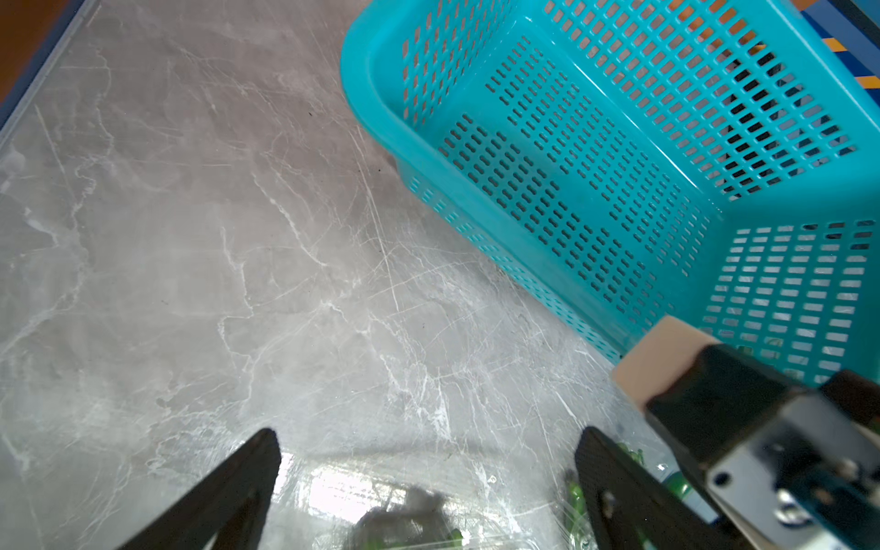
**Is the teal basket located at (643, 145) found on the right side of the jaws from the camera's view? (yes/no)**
yes

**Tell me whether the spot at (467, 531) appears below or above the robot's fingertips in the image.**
below

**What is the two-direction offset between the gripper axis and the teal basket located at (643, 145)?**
right 0.213 m, up 0.053 m

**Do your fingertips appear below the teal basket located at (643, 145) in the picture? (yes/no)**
yes

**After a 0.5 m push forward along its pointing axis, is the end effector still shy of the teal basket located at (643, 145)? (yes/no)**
no

